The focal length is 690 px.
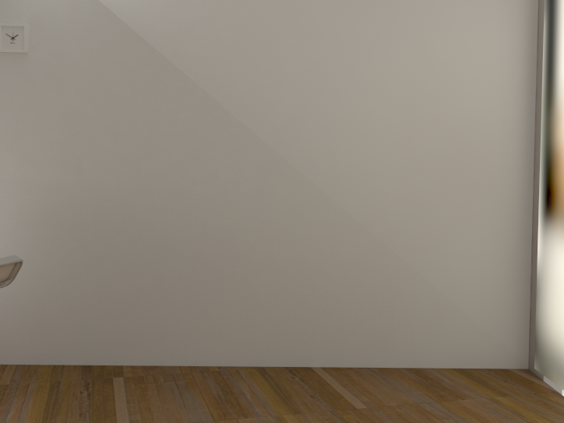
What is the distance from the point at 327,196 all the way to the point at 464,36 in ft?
4.35

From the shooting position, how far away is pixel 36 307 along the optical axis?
14.4 ft

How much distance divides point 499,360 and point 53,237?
295 cm

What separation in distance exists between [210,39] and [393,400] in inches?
95.5

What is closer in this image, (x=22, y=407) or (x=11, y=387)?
(x=22, y=407)

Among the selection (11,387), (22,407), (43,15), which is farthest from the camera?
(43,15)

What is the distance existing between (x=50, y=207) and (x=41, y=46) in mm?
1007

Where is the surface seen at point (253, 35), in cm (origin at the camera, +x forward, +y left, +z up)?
(432, 18, 111)

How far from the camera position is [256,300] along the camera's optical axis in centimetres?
440

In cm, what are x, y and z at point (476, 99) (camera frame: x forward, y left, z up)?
(434, -123, 71)

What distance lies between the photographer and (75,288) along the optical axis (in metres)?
4.40

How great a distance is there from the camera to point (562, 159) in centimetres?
387

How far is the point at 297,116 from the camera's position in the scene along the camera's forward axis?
14.3 ft

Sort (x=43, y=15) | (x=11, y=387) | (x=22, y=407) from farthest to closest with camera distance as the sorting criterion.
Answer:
(x=43, y=15)
(x=11, y=387)
(x=22, y=407)

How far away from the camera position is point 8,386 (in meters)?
3.97

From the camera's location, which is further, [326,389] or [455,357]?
[455,357]

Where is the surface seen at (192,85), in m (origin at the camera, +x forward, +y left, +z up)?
(4.33, 0.56, 0.79)

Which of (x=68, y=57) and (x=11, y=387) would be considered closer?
(x=11, y=387)

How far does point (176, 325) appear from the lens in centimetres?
441

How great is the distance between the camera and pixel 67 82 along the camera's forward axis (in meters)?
4.33

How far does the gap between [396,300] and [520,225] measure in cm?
93

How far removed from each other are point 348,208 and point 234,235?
740 mm

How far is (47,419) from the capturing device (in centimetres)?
344
